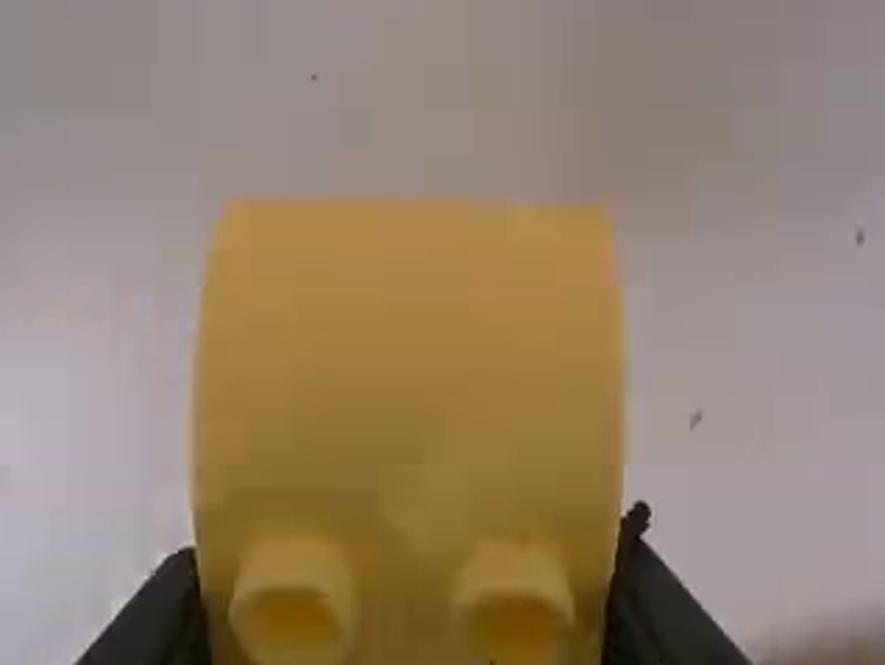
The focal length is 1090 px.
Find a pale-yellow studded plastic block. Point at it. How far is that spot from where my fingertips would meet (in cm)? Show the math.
Where the fingertips would meet: pixel (407, 602), depth: about 9.5 cm
Pale-yellow studded plastic block: pixel (413, 379), depth: about 8.0 cm
Ahead = object depth - fingertip depth = 8.0 - 9.5 = -1.5 cm
Right of the fingertips: about 0.0 cm
Down from the fingertips: about -2.2 cm
Total distance = sqrt(ahead^2 + right^2 + down^2) = sqrt((-1.5)^2 + 0.0^2 + (-2.2)^2) = 2.7 cm
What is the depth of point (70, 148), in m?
0.134
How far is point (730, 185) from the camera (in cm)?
12.5
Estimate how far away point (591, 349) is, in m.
0.081
